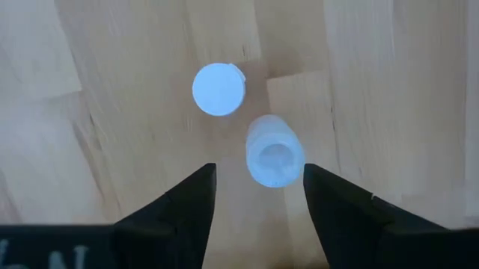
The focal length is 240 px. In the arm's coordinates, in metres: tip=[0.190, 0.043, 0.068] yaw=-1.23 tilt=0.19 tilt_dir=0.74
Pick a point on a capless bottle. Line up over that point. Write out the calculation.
Capless bottle: pixel (275, 160)
Spot straight below the gripper: (261, 161)
Offset right in the image ~ 0.008 m
Offset up in the image ~ 0.000 m
Image right, in the arm's axes = (cos(yaw), sin(yaw)) = (cos(-1.23), sin(-1.23)) = (0.334, -0.942)
Image up, in the arm's axes = (-sin(yaw), cos(yaw)) = (0.942, 0.334)
Move = offset right * image right + offset up * image up = 0.008 * (0.334, -0.942) + 0.000 * (0.942, 0.334) = (0.003, -0.008) m
Goal = tip + move = (0.190, 0.043) + (0.003, -0.008) = (0.193, 0.035) m
Length of the move = sqrt(0.003**2 + (-0.008)**2) = 0.009 m
Already lined up (within 0.02 m)? 0.009 < 0.02, so yes
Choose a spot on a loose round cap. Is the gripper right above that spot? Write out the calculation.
Loose round cap: pixel (218, 89)
Spot straight below the gripper: (261, 161)
Offset right in the image ~ -0.022 m
Offset up in the image ~ 0.037 m
Image right, in the arm's axes = (cos(yaw), sin(yaw)) = (cos(-1.23), sin(-1.23)) = (0.334, -0.942)
Image up, in the arm's axes = (-sin(yaw), cos(yaw)) = (0.942, 0.334)
Move = offset right * image right + offset up * image up = -0.022 * (0.334, -0.942) + 0.037 * (0.942, 0.334) = (0.028, 0.033) m
Goal = tip + move = (0.190, 0.043) + (0.028, 0.033) = (0.218, 0.076) m
Length of the move = sqrt(0.028**2 + 0.033**2) = 0.043 m
Lined up (within 0.02 m)? 0.043 >= 0.02, so no
